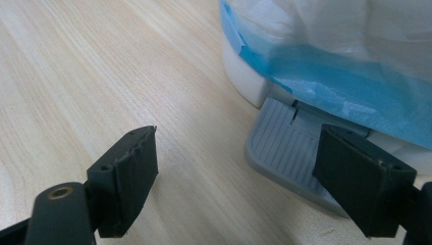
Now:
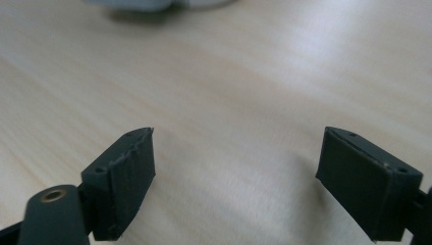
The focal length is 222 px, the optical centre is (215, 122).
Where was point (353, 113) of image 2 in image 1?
out of view
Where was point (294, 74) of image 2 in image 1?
out of view
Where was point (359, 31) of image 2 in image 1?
out of view
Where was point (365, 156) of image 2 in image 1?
on the gripper
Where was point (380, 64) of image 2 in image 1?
out of view
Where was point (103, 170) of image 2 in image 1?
on the gripper
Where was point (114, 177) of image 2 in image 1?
on the gripper
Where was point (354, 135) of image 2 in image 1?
on the gripper
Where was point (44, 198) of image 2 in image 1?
on the gripper
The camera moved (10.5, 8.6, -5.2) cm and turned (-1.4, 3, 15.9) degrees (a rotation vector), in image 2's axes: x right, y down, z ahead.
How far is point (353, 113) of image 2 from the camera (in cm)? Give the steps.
Same point in image 1: out of view, so can't triangulate
Depth: about 13.0 cm
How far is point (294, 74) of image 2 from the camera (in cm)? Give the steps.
Same point in image 1: out of view, so can't triangulate
Depth: about 14.6 cm
